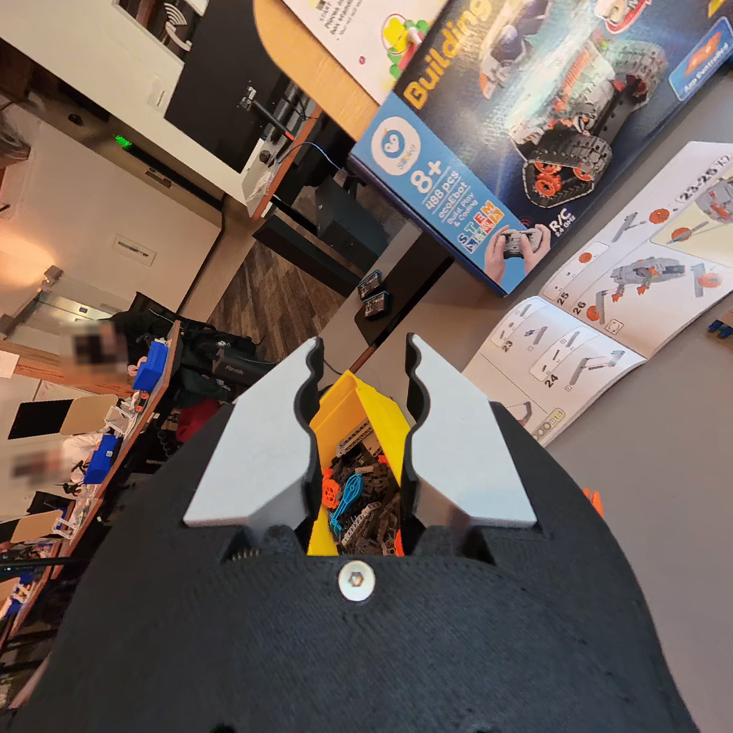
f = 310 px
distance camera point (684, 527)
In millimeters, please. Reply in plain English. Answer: The depth at point (684, 527) is 217 mm.
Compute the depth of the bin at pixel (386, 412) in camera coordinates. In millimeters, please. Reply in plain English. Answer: The estimated depth of the bin at pixel (386, 412) from the camera is 385 mm.
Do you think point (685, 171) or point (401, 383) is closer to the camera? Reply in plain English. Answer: Between point (685, 171) and point (401, 383), the lens is nearest to point (685, 171).
